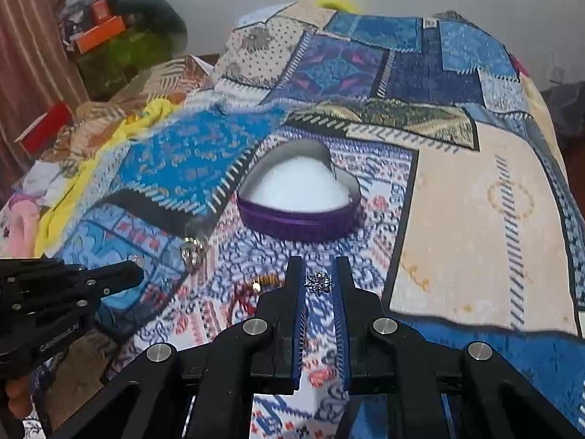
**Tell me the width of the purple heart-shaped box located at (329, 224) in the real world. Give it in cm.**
around 9.9 centimetres

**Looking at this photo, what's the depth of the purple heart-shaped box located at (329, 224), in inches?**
around 9.3 inches

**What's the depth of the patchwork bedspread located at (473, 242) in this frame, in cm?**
around 23.3 centimetres

